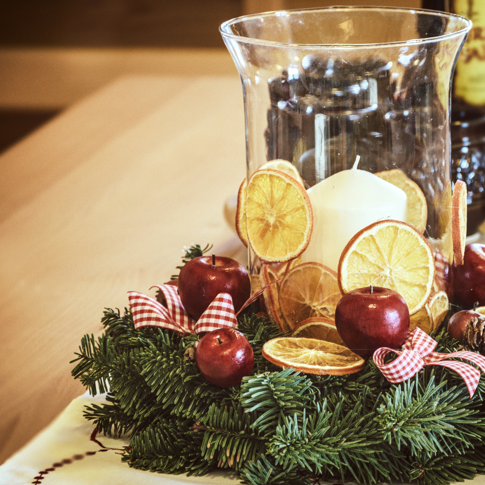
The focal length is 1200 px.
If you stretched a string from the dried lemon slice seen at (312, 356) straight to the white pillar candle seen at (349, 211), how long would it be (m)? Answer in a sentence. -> The distance from the dried lemon slice seen at (312, 356) to the white pillar candle seen at (349, 211) is 0.106 m.
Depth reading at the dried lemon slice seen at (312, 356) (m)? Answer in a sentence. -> The dried lemon slice seen at (312, 356) sits 0.804 m from the camera.
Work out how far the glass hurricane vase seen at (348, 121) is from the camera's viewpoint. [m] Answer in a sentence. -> The glass hurricane vase seen at (348, 121) sits 0.826 m from the camera.
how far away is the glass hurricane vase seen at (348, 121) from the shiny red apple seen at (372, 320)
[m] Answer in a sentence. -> The distance from the shiny red apple seen at (372, 320) to the glass hurricane vase seen at (348, 121) is 0.141 m.
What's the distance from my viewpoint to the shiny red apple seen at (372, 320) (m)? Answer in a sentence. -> The distance between the lens and the shiny red apple seen at (372, 320) is 0.786 m.
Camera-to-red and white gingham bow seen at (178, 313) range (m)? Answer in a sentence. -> The red and white gingham bow seen at (178, 313) lies at roughly 0.882 m from the camera.
